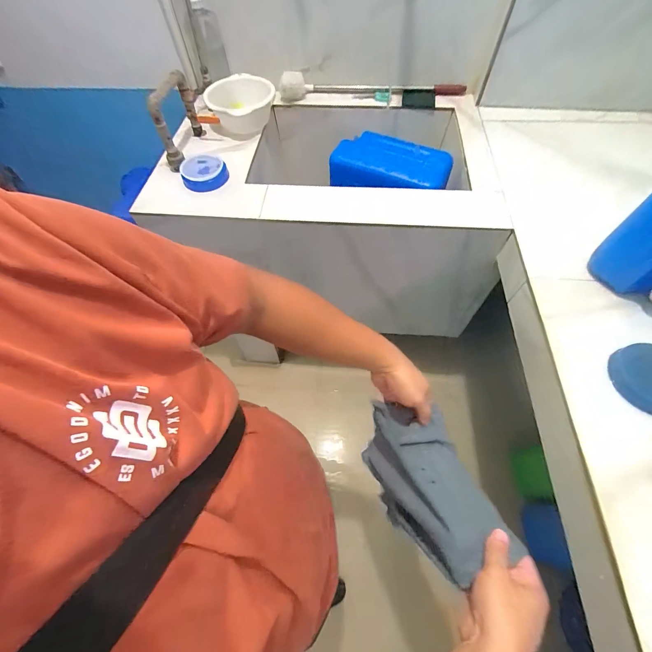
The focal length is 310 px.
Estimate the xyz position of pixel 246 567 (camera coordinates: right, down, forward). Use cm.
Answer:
(-6.6, 20.1, 25.9)

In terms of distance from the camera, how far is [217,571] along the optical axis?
23.6 centimetres

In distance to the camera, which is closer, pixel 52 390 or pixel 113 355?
pixel 52 390

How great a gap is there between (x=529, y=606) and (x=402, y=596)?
3.581 ft

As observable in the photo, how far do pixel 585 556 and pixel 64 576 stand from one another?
62.3 cm

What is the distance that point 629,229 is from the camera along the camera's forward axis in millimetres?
550

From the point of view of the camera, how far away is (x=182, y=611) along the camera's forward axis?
7.89 inches

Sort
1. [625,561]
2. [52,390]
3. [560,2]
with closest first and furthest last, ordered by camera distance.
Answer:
[52,390], [625,561], [560,2]

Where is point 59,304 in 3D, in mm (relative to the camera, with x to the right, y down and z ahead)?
(-157, -13, 183)

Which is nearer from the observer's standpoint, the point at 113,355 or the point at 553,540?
the point at 113,355

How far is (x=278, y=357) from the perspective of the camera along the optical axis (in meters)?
1.486

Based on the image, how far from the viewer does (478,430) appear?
1308 mm

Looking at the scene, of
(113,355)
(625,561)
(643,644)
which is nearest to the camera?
(113,355)

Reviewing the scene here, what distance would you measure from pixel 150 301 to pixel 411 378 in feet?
1.172

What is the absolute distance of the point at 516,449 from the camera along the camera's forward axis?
3.965 feet

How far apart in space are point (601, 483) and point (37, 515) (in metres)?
0.643

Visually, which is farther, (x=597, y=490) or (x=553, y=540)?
(x=553, y=540)

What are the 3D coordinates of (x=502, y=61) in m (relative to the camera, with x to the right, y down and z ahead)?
(0.491, -0.734, 0.864)

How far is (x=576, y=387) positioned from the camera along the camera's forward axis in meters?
0.525

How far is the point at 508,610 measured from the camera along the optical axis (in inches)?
12.22

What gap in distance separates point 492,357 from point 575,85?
855 millimetres

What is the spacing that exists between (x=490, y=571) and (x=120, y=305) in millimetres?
449

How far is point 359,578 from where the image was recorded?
48.57 inches
